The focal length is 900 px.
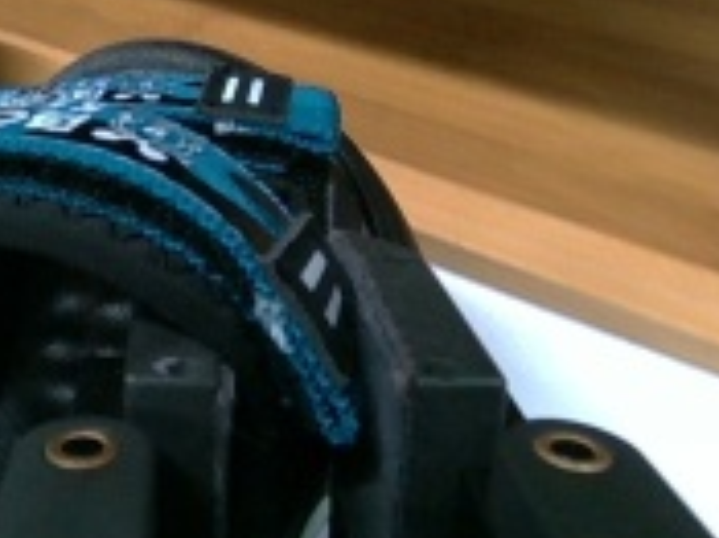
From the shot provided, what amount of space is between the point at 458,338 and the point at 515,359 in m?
0.13

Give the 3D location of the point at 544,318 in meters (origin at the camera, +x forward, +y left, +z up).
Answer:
(0.215, -0.040, -0.011)

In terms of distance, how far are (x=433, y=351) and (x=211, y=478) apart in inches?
0.83

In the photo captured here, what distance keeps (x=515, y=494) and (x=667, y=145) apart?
198 mm

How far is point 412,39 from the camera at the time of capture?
28.2cm

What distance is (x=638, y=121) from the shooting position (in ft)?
0.84

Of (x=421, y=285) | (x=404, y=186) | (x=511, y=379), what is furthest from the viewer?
(x=404, y=186)

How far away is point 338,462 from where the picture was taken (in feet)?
0.28

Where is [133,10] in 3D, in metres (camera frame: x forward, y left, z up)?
(0.294, 0.077, 0.089)

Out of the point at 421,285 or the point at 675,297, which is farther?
the point at 675,297

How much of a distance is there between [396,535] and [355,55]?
21.9cm

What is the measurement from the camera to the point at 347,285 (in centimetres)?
9.1

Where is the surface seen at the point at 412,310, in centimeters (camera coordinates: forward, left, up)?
(8.4, -0.4, -0.4)

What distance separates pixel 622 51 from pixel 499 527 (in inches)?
9.16

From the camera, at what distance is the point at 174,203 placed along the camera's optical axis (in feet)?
0.25

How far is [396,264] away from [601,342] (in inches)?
5.02

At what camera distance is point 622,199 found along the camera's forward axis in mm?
234

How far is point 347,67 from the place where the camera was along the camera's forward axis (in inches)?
10.71

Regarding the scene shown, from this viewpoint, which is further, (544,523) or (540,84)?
(540,84)

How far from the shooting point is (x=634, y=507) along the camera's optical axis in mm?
66

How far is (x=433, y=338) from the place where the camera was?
0.258 feet

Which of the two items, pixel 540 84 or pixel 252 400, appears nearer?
pixel 252 400

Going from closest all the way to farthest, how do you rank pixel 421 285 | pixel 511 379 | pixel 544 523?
pixel 544 523 → pixel 421 285 → pixel 511 379
